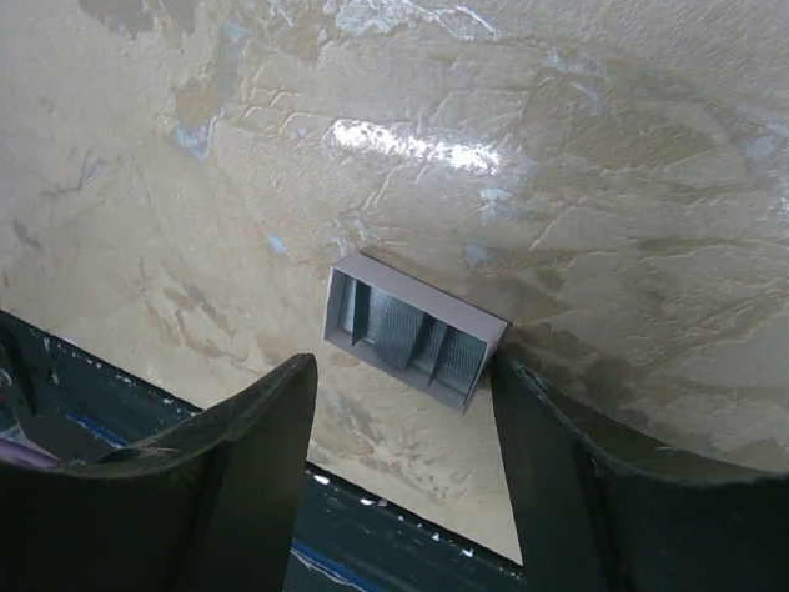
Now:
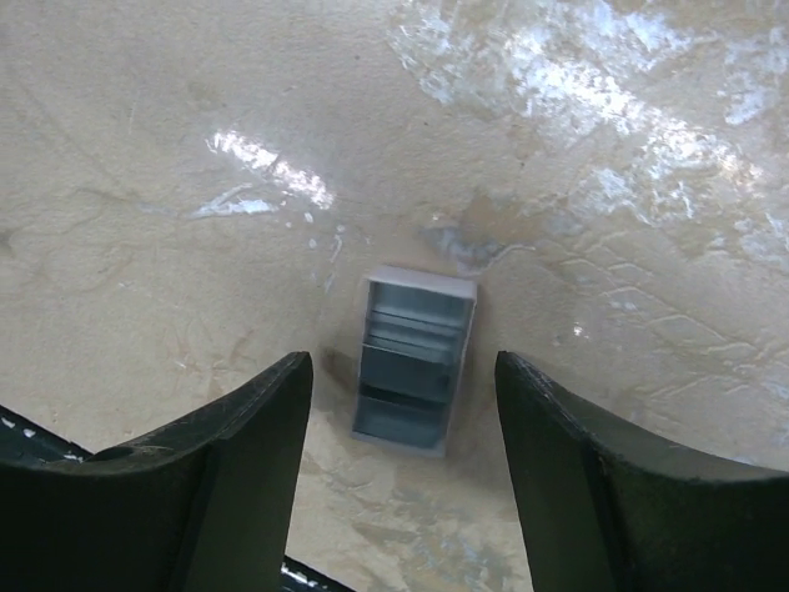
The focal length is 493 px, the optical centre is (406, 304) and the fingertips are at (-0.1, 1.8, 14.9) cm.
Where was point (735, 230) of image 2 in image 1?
[327, 15]
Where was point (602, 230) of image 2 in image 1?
[248, 75]
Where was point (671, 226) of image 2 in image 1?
[285, 42]
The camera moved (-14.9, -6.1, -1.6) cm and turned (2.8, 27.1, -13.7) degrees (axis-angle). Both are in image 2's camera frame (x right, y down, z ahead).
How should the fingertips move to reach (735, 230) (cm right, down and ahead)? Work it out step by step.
In image 1: (327, 15)
Lens distortion: small
Without the rotation = (327, 15) rotated by (-2.8, -27.1, 13.7) degrees = (143, -42)
Parallax in x = 143 - 735 = -592 px
Pixels from centre = 143 - 406 = -263 px
Depth = (focal length * move right - pixels from centre * move ahead) / parallax = (493 * (-14.9) - (-263) * (-1.6)) / (-592) = (-7345.7 - 420.8) / (-592) = -7766.5 / (-592) = 13.1 cm
Right of the camera ~ 8.9 cm
Down from the camera ~ -2.0 cm
Offset = (right, down, depth) - fingertips = (8.9, -2.0, 13.1) - (-0.1, 1.8, 14.9) = (9.0, -3.8, -1.8) cm
Is that point where the fingertips would close? no
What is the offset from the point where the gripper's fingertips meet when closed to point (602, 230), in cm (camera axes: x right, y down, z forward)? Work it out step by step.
In image 1: (248, 75)
Lens distortion: small
Without the rotation = (248, 75) rotated by (-2.8, -27.1, 13.7) degrees = (13, -29)
Parallax in x = 13 - 602 = -589 px
Pixels from centre = 13 - 406 = -393 px
Depth = (focal length * move right - pixels from centre * move ahead) / parallax = (493 * (-14.9) - (-393) * (-1.6)) / (-589) = (-7345.7 - 628.8) / (-589) = -7974.5 / (-589) = 13.5 cm
Right of the camera = (x - centre x) * depth / focal length = (602 - 406) * 13.5 / 493 = 5.4 cm
Down from the camera = (y - centre y) * depth / focal length = (230 - 304) * 13.5 / 493 = -2.0 cm
Offset = (right, down, depth) - fingertips = (5.4, -2.0, 13.5) - (-0.1, 1.8, 14.9) = (5.5, -3.8, -1.4) cm
Is that point where the fingertips would close? no
